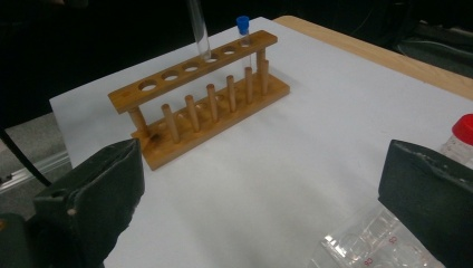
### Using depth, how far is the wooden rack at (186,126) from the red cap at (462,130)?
About 279 millimetres

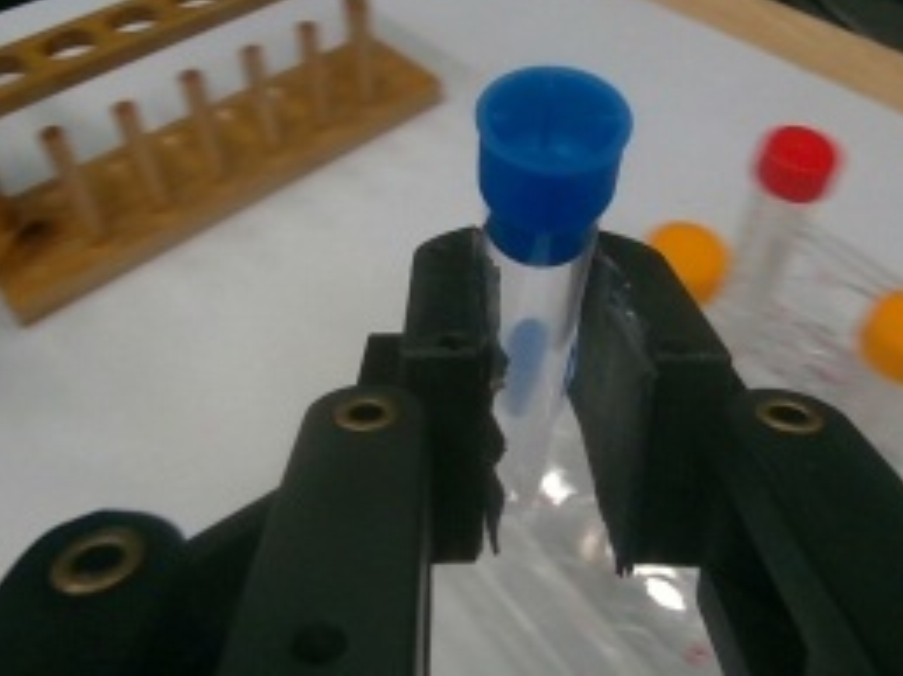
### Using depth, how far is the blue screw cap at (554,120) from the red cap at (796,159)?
About 151 millimetres

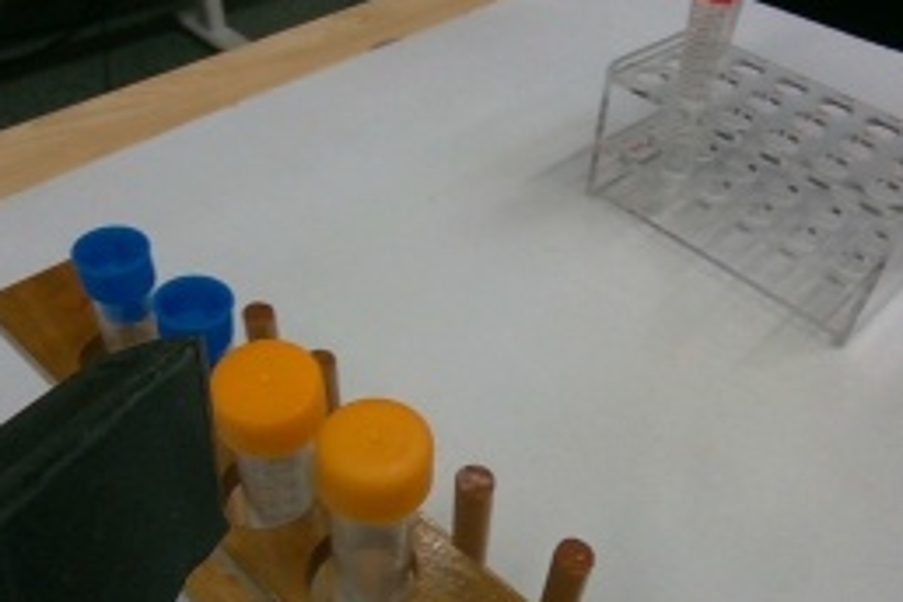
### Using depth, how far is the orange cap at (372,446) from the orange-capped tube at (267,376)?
About 27 millimetres

